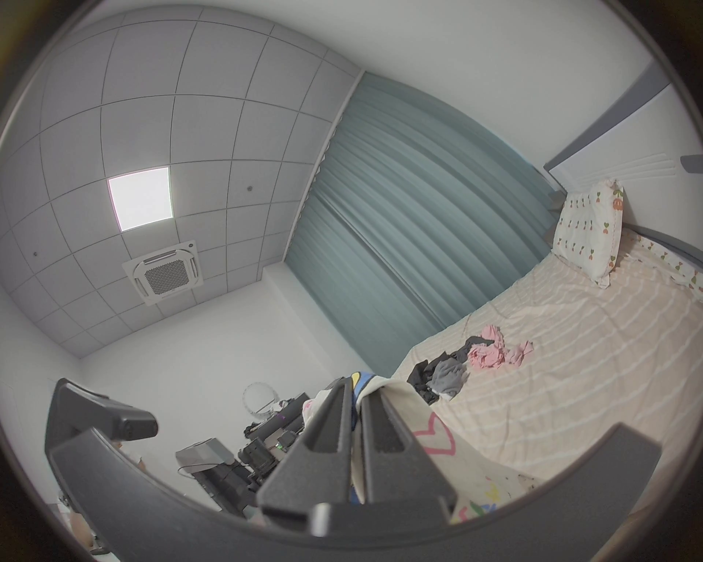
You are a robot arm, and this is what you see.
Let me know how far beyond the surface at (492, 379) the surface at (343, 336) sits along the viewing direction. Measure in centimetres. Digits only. 261
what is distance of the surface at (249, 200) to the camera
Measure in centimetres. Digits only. 206
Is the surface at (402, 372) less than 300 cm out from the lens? Yes.
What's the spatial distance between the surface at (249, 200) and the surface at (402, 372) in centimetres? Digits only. 253
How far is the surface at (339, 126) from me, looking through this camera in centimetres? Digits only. 193
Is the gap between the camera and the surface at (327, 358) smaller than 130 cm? No.
